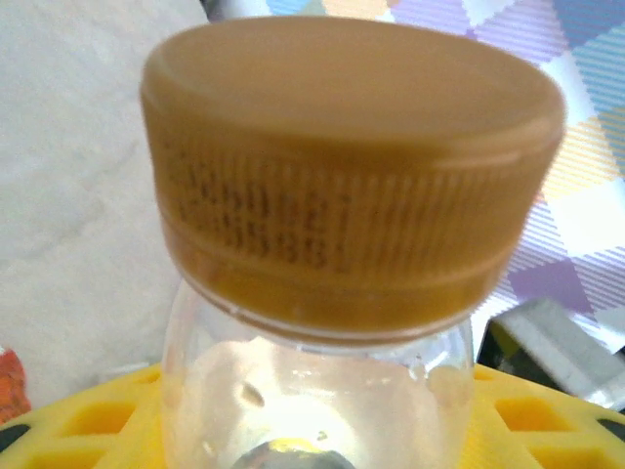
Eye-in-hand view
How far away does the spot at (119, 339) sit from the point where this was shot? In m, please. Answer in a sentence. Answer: The z-distance from the camera to the spot at (119, 339) is 0.355 m.
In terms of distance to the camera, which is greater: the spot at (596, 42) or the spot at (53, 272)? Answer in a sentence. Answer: Of the spot at (596, 42) and the spot at (53, 272), the one farther from the camera is the spot at (596, 42).
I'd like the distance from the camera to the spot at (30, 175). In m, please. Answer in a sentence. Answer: The distance from the camera to the spot at (30, 175) is 0.340 m.
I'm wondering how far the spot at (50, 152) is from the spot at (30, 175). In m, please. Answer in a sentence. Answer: The 3D distance between the spot at (30, 175) and the spot at (50, 152) comes to 0.032 m.
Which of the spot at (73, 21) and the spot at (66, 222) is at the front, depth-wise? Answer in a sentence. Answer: Of the spot at (73, 21) and the spot at (66, 222), nearest the camera position is the spot at (66, 222).
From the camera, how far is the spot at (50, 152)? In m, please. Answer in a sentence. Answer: The depth at the spot at (50, 152) is 0.361 m.
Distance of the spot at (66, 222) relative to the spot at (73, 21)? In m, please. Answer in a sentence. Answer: The distance separating the spot at (73, 21) and the spot at (66, 222) is roughly 0.245 m.
